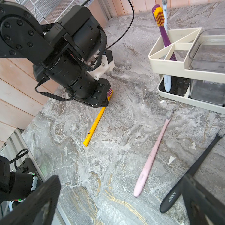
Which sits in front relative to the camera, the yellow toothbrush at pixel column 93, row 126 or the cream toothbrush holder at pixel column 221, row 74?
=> The cream toothbrush holder, I think.
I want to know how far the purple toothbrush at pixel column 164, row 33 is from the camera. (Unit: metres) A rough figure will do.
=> About 0.21 m.
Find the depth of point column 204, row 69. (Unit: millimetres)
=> Close to 192 mm.
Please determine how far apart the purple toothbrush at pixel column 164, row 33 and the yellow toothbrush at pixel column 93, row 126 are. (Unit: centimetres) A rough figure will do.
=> It comes to 28 cm.
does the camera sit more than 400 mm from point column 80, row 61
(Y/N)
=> N
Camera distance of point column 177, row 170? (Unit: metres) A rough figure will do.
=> Its depth is about 0.23 m.
